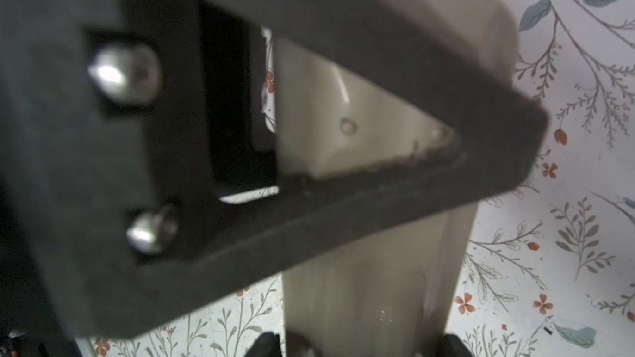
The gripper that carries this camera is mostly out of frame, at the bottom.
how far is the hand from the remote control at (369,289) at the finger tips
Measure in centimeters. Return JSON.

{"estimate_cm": 3.2}

